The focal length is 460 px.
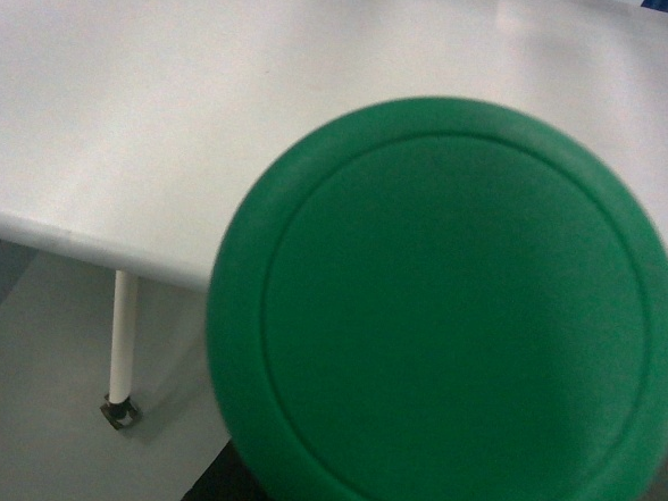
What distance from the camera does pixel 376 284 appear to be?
6.7 centimetres

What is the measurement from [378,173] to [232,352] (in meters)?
0.03

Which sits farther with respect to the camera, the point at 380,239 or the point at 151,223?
the point at 151,223

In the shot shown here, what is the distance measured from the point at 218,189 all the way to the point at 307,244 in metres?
0.25

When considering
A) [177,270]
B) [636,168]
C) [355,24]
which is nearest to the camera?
[177,270]

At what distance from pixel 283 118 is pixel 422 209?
31.3 cm

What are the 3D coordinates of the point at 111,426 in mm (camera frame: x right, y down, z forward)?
(-448, 357, 911)

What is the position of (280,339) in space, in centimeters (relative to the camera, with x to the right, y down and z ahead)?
(-0.8, 1.3, 6.5)

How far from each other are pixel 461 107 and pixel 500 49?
0.47 metres

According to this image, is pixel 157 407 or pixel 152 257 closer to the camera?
pixel 152 257

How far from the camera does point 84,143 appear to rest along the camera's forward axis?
0.32 m

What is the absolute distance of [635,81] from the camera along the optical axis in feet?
1.59

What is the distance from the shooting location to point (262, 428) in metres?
0.06

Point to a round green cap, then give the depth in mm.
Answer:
(449,311), 67 mm

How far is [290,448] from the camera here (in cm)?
6.2

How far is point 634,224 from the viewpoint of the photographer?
7.0 cm

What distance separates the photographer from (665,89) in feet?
1.57

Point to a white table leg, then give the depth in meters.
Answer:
(123, 339), 0.794 meters

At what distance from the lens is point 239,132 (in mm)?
344
